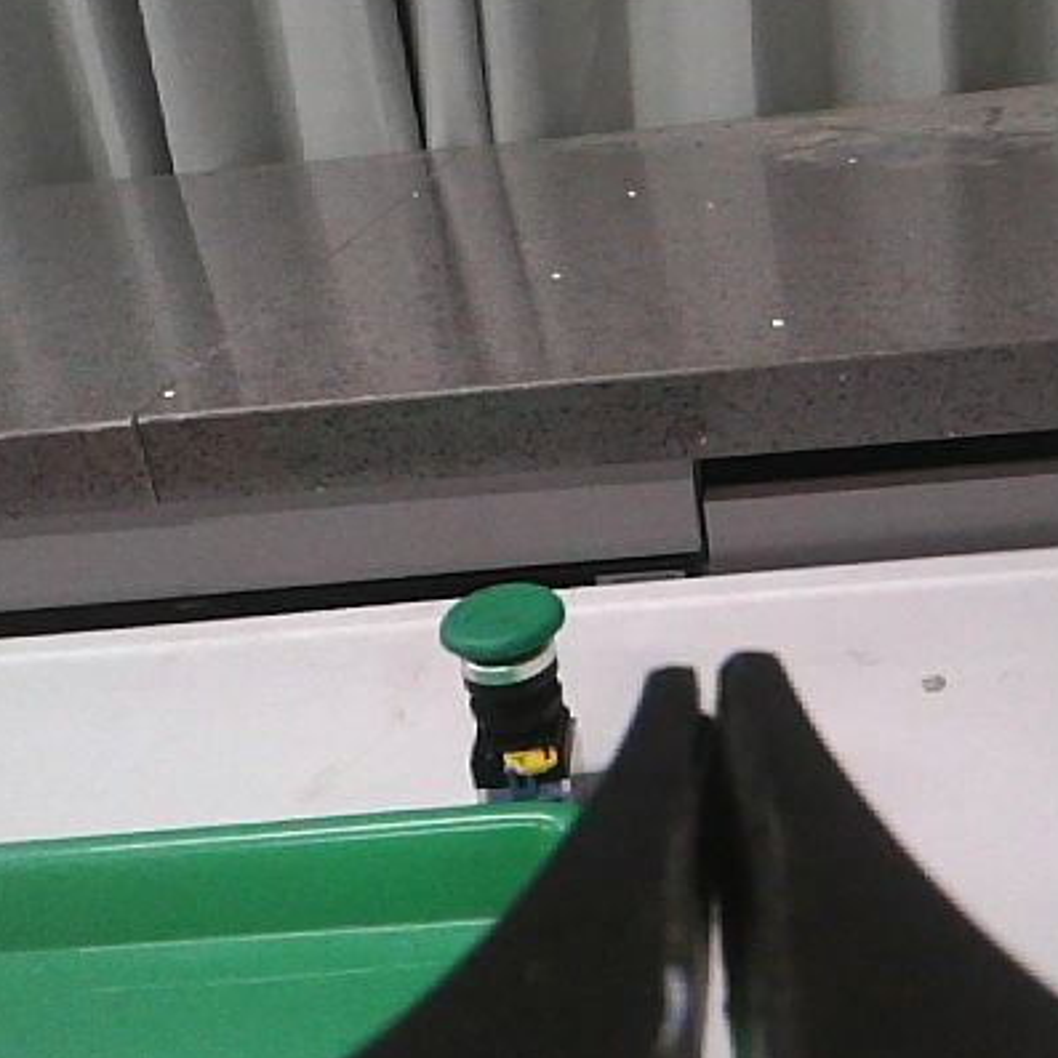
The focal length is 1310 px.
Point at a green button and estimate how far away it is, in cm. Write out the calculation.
Position in the image: (510, 691)
Endpoints: (499, 584), (514, 796)
Span in the image = sqrt((514 - 499)^2 + (796 - 584)^2) = 213 px
True span ≈ 6.5 cm
Distance from the camera = focal length * true span / span in the image = 1310 * 6.5 / 213 = 40.0 cm
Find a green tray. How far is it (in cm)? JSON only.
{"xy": [206, 880], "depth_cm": 39.3}
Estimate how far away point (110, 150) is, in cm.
116.2
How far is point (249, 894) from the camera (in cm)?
39.3
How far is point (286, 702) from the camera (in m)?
0.51
